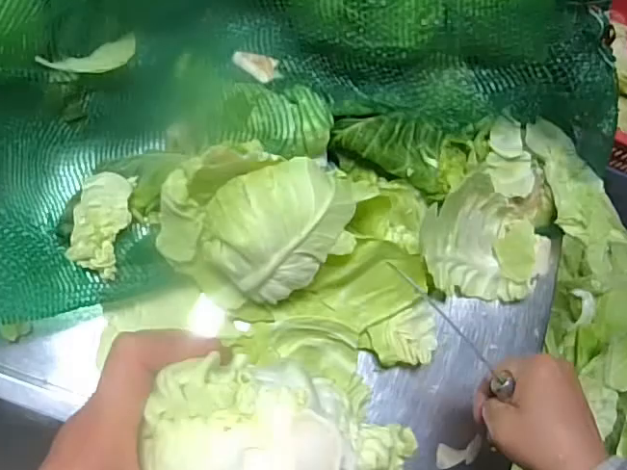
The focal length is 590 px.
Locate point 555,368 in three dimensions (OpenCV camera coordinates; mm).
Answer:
(163, 81, 364)

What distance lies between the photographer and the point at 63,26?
488 millimetres

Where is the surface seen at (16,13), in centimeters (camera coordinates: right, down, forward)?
(-24.8, -20.7, 45.3)

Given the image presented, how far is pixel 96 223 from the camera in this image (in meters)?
0.48

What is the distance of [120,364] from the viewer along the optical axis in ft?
0.77

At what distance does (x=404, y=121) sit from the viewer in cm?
51.9

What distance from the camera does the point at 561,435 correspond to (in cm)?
33.8

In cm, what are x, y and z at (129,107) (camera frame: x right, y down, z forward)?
(-16.5, -12.1, 52.2)

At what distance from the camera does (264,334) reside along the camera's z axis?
0.49 metres

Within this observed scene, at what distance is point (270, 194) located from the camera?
44.0 cm

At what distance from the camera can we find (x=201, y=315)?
0.49 m

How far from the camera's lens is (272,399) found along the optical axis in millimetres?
233
